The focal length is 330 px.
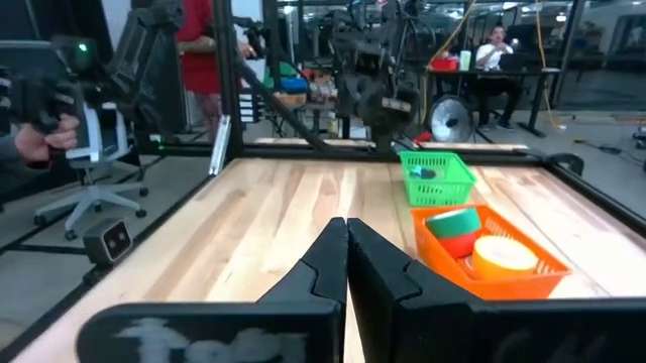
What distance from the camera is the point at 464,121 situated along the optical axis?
10.784ft

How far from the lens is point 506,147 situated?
0.827m

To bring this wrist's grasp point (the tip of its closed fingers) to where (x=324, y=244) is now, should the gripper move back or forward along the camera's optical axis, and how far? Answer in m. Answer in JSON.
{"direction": "back", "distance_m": 0.024}

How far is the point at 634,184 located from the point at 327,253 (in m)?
3.469

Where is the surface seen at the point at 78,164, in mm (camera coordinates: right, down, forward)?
(-1383, -96, 1871)

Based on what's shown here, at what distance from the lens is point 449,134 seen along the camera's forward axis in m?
3.300

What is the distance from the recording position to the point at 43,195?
8.359ft

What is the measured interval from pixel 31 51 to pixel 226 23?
57.81 inches

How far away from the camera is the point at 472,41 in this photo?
11.853ft

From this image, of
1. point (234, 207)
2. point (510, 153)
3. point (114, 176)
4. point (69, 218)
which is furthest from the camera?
point (114, 176)

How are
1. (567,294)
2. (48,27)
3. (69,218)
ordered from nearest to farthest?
(567,294) → (69,218) → (48,27)

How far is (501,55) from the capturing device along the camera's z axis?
11.073ft

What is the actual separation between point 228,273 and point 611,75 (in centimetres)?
490.2

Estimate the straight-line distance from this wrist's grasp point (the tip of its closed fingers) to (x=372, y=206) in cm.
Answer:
47.1

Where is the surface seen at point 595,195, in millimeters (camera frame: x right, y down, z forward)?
(486, 24, 575)

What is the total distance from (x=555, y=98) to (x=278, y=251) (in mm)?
4396

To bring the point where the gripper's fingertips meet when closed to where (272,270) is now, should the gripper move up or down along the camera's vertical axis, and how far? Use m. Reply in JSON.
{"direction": "down", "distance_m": 0.093}

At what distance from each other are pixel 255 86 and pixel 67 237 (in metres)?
1.921

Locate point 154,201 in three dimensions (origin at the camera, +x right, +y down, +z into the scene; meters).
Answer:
(-1.224, 0.146, 2.440)

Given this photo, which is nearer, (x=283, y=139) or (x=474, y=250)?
(x=474, y=250)

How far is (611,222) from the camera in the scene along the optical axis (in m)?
0.512

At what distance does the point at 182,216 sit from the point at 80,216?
6.784ft

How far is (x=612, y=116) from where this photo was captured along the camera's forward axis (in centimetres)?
376.4

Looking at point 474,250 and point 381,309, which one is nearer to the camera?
point 381,309

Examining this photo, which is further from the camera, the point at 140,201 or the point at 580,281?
the point at 140,201

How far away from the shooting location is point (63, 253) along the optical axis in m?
1.839

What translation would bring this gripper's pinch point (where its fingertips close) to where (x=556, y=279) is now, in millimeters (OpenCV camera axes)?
(220, 77, 209)
